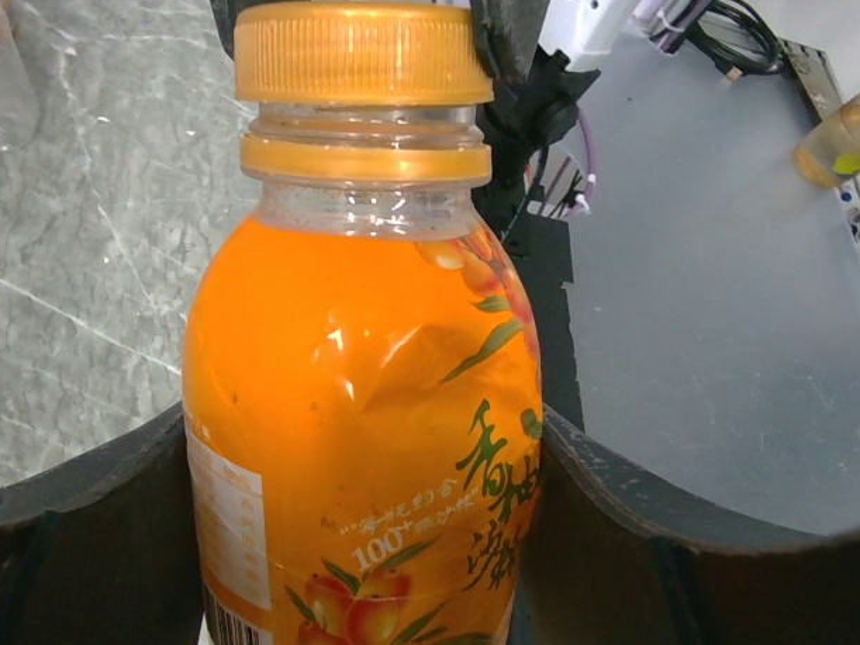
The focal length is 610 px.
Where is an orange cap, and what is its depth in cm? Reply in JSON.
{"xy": [368, 54], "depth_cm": 7.7}
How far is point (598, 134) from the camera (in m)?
0.639
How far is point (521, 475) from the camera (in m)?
0.103
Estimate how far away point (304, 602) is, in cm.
5.3
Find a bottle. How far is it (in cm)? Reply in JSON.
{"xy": [363, 357], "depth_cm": 8.2}
